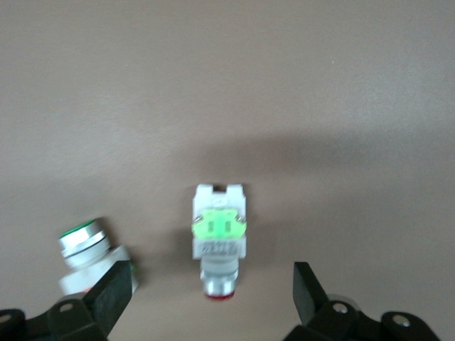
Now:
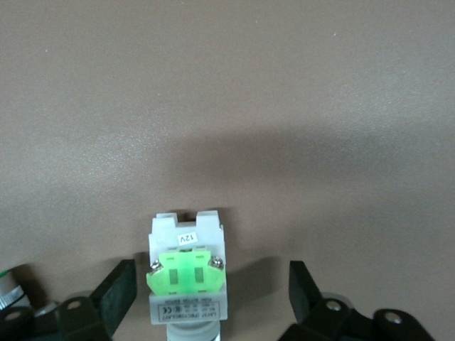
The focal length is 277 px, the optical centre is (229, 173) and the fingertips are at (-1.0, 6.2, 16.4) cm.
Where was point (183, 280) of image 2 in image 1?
[217, 229]
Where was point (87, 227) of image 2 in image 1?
[147, 192]
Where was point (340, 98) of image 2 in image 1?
[334, 108]
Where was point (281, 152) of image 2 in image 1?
[289, 146]
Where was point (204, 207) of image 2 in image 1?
[232, 181]
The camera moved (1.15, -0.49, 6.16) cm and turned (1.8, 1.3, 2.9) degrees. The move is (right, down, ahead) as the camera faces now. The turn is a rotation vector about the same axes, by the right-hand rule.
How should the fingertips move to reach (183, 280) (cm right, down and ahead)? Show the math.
Match in image 1: (217, 229)
Lens distortion: small
Without the rotation = (217, 229) rotated by (-1.8, -1.3, -2.9) degrees = (214, 239)
Shift in y = 239 - 280 = -41 px
Pixels from centre = 239 - 173 = 66 px
Depth = (focal length · move down - pixels from centre · move ahead) / shift = (277 · (-0.49) - 66 · 6.16) / (-41) = (-135.73 - 406.56) / (-41) = -542.29 / (-41) = 13.2 cm
Right of the camera = (x - centre x) · depth / focal length = (183 - 229) · 13.2 / 277 = -2.2 cm
Down from the camera = (y - centre y) · depth / focal length = (280 - 173) · 13.2 / 277 = 5.1 cm
From the fingertips = (right, down, depth) - fingertips = (-2.2, 5.1, 13.2) - (-1.0, 6.2, 16.4) = (-1.2, -1.1, -3.2) cm
Between the fingers? maybe
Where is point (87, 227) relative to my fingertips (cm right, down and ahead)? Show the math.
Match in image 1: (147, 192)
Lens distortion: small
Without the rotation = (147, 192) rotated by (-1.8, -1.3, -2.9) degrees = (141, 205)
Shift in x = 141 - 87 = 54 px
Pixels from centre = 141 - 229 = -88 px
Depth = (focal length · move right - pixels from centre · move ahead) / shift = (277 · 1.15 - (-88) · 6.16) / 54 = (318.55 - (-542.08)) / 54 = 860.63 / 54 = 15.9 cm
Right of the camera ≈ -8.3 cm
Down from the camera ≈ 3.2 cm
From the fingertips = (right, down, depth) - fingertips = (-8.3, 3.2, 15.9) - (-1.0, 6.2, 16.4) = (-7.3, -3.0, -0.5) cm
Between the fingers? no
